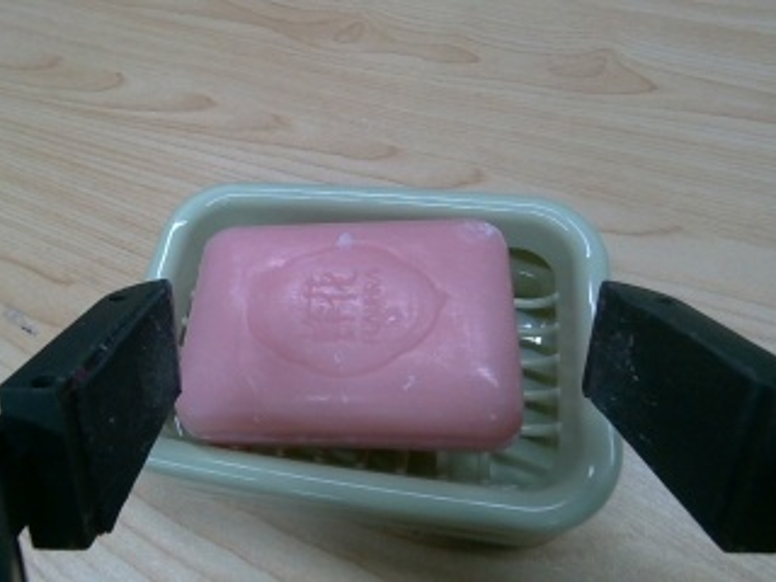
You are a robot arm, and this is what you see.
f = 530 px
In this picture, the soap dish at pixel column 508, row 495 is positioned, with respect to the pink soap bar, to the right.
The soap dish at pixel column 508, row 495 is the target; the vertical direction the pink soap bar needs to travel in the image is down.
